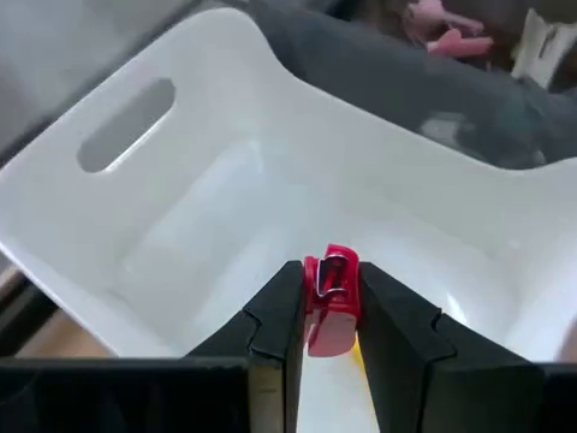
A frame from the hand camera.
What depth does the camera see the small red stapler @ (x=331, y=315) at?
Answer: The small red stapler @ (x=331, y=315) appears at a camera distance of 9.2 cm.
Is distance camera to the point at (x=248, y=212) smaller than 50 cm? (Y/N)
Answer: Y
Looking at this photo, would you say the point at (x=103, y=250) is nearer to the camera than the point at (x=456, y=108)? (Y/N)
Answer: N
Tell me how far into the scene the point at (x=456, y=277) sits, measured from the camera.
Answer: The depth of the point at (x=456, y=277) is 18.3 cm.
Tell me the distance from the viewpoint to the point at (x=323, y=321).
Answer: The distance from the camera to the point at (x=323, y=321) comes out to 9.4 cm.
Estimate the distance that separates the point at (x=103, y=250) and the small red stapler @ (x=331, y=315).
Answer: A string stretched from the point at (x=103, y=250) to the small red stapler @ (x=331, y=315) would measure 13.9 cm.
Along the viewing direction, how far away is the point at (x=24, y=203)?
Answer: The point at (x=24, y=203) is at a depth of 14.4 cm.
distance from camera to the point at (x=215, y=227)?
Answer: Looking through the camera, the point at (x=215, y=227) is about 20.9 cm away.
